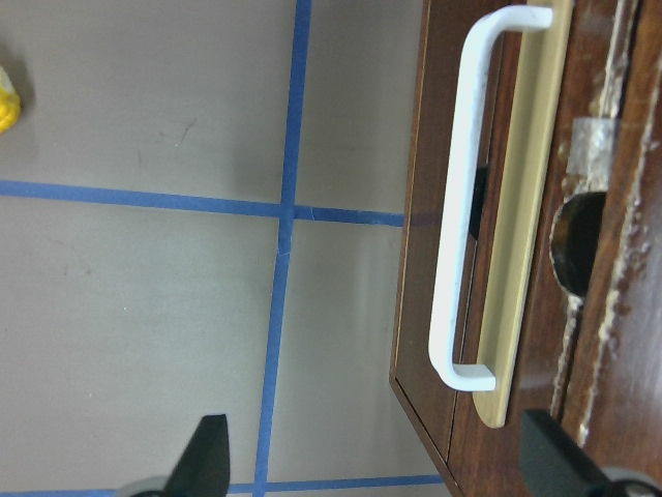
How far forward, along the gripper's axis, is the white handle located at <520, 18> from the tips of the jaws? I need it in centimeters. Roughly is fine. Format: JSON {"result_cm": 4}
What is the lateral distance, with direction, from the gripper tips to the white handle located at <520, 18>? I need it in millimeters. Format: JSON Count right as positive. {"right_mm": 59}
